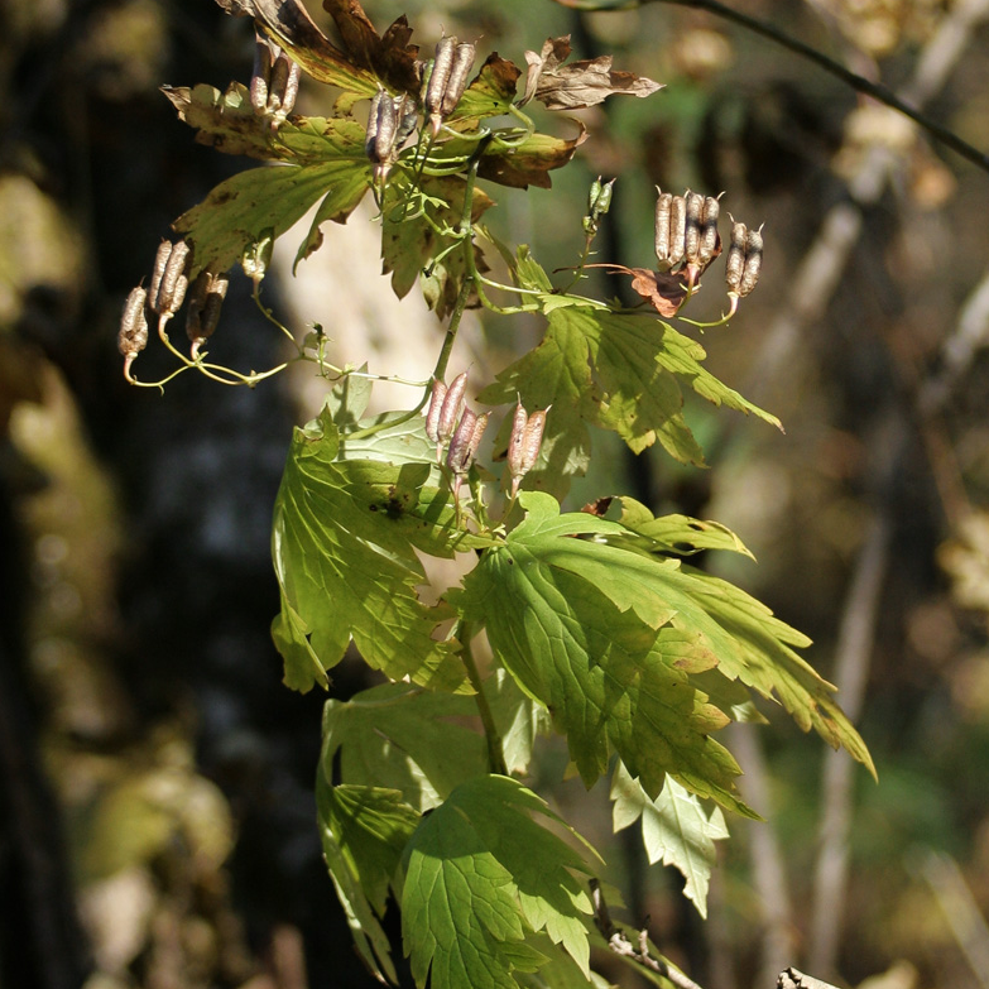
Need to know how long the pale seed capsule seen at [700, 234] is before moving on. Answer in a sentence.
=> It's about 1.5 centimetres long.
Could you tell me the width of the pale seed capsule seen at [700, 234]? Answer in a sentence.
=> It measures about 0.6 centimetres.
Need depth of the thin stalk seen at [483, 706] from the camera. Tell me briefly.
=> Estimated at 27.1 centimetres.
